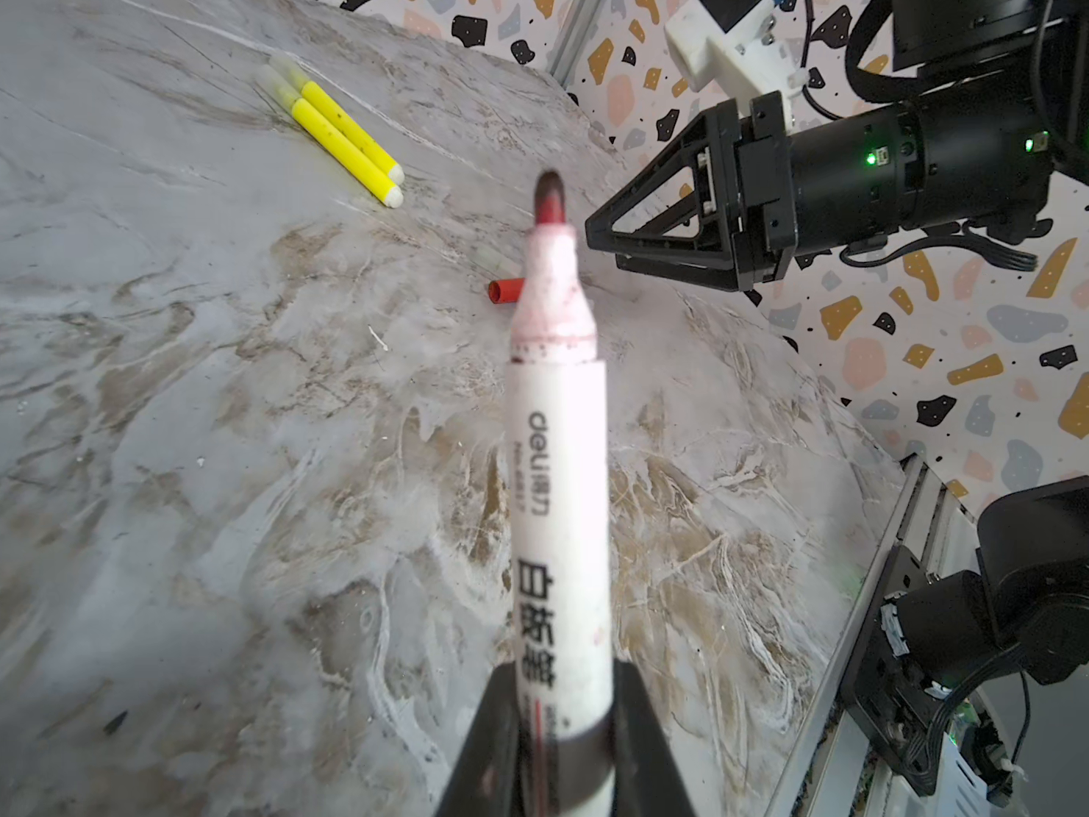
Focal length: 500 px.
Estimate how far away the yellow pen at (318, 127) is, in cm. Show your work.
True size: about 14.2 cm
Edge pixels: (257, 69), (401, 204)
Apparent size = sqrt((401 - 257)^2 + (204 - 69)^2) = 197 px
Distance = focal length * true size / apparent size = 500 * 14.2 / 197 = 36.0 cm
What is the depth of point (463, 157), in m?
0.460
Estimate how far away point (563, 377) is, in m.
0.063
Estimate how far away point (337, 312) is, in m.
0.284
